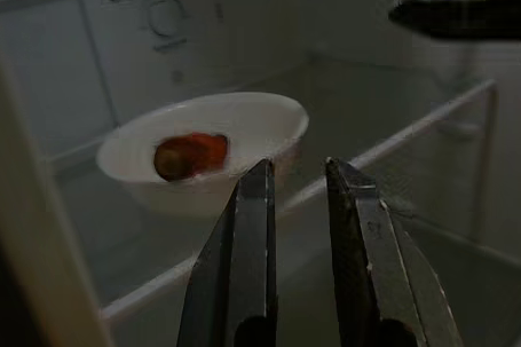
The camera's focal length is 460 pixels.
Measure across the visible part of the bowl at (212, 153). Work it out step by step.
Physical span: about 13.9 cm
Edge pixels: (120, 183), (307, 124)
Apparent span = sqrt((307 - 120)^2 + (183 - 124)^2) = 196 px
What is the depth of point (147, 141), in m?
0.394
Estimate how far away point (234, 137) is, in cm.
42.6
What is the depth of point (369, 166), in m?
0.403
